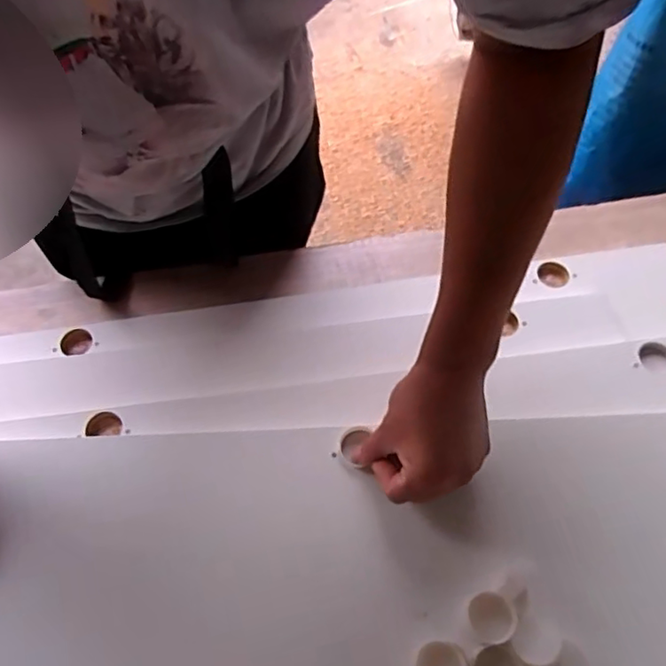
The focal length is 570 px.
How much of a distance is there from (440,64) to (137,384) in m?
1.889

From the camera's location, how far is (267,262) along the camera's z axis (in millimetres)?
717

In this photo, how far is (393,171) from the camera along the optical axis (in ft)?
5.960

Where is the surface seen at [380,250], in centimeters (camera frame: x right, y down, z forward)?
(5.9, -10.4, 73.4)

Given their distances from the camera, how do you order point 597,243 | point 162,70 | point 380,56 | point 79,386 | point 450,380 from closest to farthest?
1. point 162,70
2. point 450,380
3. point 79,386
4. point 597,243
5. point 380,56

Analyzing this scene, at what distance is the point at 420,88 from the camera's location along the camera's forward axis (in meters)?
2.052

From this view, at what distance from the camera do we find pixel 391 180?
1799mm

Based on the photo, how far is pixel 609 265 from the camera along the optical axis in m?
0.706

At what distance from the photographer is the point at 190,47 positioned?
309 millimetres

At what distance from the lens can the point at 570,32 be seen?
0.332 meters

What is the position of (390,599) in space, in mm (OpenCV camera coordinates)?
(48, 227, 487)

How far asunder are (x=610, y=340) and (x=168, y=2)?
22.00 inches

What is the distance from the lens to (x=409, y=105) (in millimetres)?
1985

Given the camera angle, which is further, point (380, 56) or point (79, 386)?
point (380, 56)

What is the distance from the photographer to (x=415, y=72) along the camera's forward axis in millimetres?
2086

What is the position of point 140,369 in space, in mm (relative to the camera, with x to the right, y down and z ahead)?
(-213, 40, 618)

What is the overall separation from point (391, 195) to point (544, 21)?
1.449 meters

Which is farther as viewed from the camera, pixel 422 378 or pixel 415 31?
pixel 415 31

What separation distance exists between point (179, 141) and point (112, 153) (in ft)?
0.154

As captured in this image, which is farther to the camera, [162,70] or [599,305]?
[599,305]

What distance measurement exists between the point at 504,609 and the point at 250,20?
441 millimetres

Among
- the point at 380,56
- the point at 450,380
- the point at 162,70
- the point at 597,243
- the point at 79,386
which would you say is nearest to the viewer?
the point at 162,70

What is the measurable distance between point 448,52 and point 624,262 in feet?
5.603
